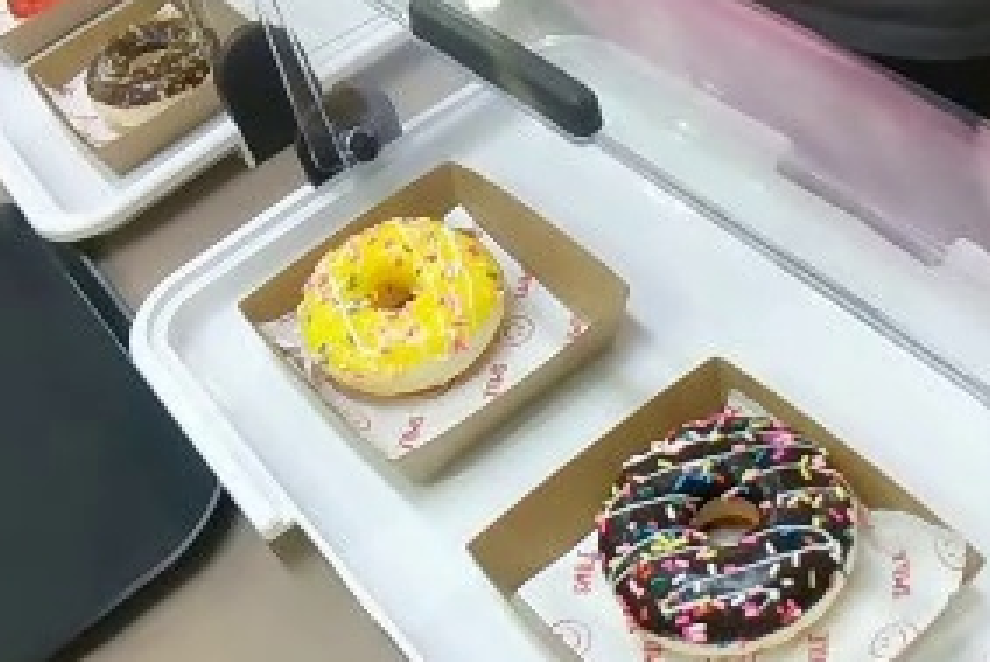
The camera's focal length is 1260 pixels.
If I drag the yellow donut seen at (400, 309) straight toward the crumb-topped chocolate donut seen at (162, 57), which way does it move in the image, right or left?
[A] right
[B] left
[B]
Suppose the crumb-topped chocolate donut seen at (162, 57) was accidentally set down in the yellow donut seen at (400, 309)'s spot. To return it, should it go left or right in this view?
[A] left
[B] right
[A]
If the photo is rotated 90 degrees clockwise, which ends up farther right: the yellow donut seen at (400, 309) or the crumb-topped chocolate donut seen at (162, 57)?
[A] the yellow donut
[B] the crumb-topped chocolate donut
[B]
